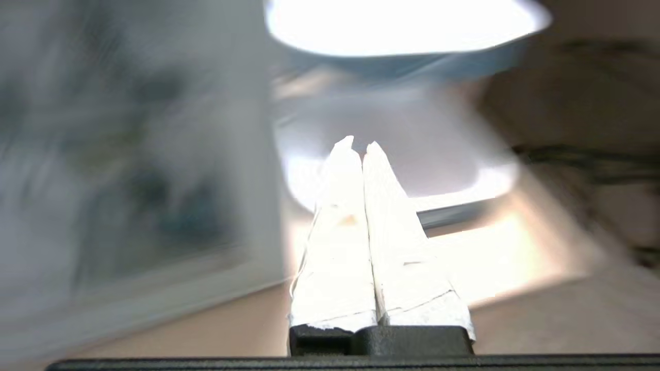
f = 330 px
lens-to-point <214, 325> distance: 42.5 cm
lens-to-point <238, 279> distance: 42.6 cm
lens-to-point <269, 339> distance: 41.9 cm
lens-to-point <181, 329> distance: 41.9 cm
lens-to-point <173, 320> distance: 42.5 cm
